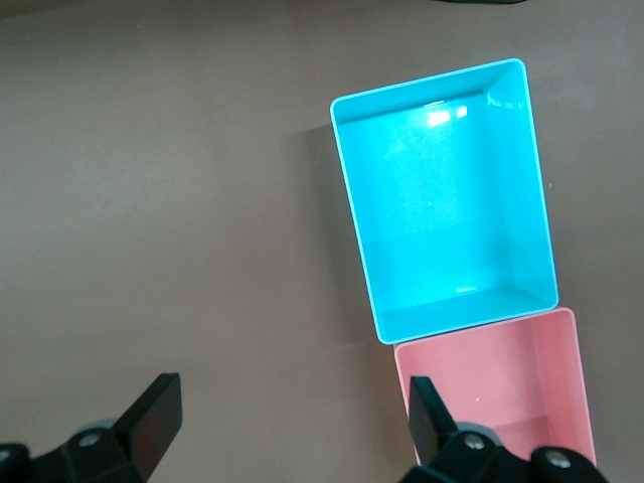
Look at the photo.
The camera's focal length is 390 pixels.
(1) How wide is the blue bin at column 439, row 156, so I know how far to open the claw? Report lengths in cm. Tell me briefly.
Solution: That'd be about 25.4 cm.
